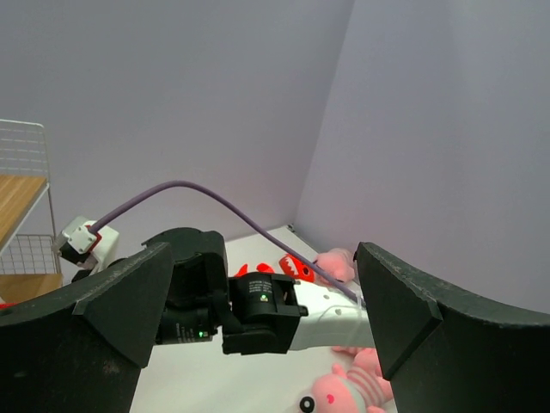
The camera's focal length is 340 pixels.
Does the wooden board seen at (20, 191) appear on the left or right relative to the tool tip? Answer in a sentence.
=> To grasp the wooden board seen at (20, 191), the jaws have to slide left.
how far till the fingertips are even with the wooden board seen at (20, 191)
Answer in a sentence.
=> The approach-axis offset between the TCP and the wooden board seen at (20, 191) is 17.8 centimetres.
